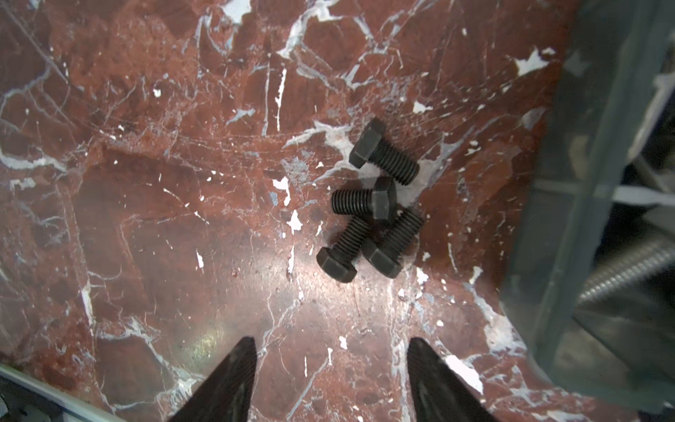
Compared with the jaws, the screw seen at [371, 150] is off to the right.
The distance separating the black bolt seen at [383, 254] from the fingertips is 2 inches.
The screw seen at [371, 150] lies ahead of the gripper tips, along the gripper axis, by 2 inches.
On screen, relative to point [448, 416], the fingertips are higher.
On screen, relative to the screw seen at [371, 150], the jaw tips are lower.
